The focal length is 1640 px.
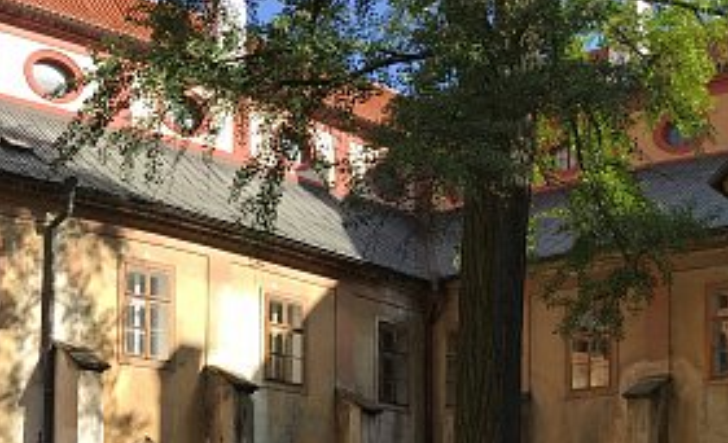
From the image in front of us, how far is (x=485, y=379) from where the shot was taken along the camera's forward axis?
48.6 ft

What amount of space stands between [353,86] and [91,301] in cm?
734

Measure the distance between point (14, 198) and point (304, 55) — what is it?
7463 mm

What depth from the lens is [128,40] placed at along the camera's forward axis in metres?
16.0

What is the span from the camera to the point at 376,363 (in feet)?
82.8

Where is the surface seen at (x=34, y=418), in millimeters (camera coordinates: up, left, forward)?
(-2416, 4038, 20364)

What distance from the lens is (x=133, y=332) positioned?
21.8 m

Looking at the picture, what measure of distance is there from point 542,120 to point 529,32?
869mm

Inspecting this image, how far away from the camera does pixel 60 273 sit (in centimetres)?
2111

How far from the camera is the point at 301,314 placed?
2421 cm

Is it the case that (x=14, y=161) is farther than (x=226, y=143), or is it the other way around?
(x=226, y=143)

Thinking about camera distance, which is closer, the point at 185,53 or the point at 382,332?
the point at 185,53

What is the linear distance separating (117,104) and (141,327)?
6409 millimetres

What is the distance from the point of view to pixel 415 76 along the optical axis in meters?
14.6

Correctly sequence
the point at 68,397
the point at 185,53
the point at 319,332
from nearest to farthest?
the point at 185,53 < the point at 68,397 < the point at 319,332

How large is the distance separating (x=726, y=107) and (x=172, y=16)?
13.5 meters

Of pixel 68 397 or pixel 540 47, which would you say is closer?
pixel 540 47

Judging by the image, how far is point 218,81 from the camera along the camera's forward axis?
1473 cm

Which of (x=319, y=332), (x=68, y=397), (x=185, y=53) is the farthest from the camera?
(x=319, y=332)

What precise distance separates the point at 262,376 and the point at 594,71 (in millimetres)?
10079

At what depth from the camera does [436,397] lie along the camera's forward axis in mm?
25906

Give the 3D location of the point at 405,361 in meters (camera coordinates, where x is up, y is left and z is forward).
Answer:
(-2.20, -0.66, 25.88)

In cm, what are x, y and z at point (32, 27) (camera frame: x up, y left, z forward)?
(286, 487, 2417)
